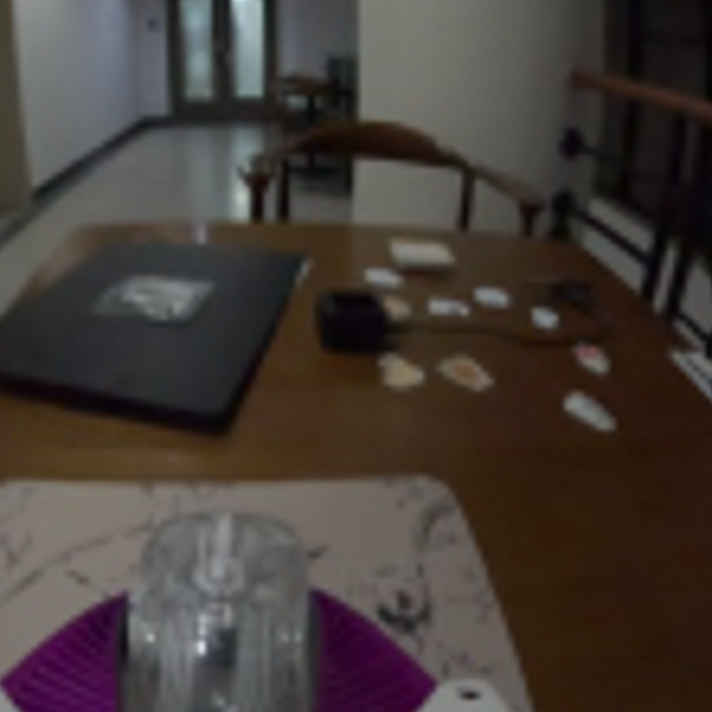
When pixel x=644, y=426 and pixel x=189, y=471 are compared by distance to the camera, the closer is pixel x=189, y=471.
Between pixel x=125, y=137 and pixel x=432, y=131, the one closer to the camera is pixel x=432, y=131.
From the viewpoint of this photo, pixel x=118, y=150 is 5.14 m away.
The distance from the camera to pixel x=651, y=131 is 5.01 m.
The camera sees pixel x=497, y=388 at a depth of 0.42 m.
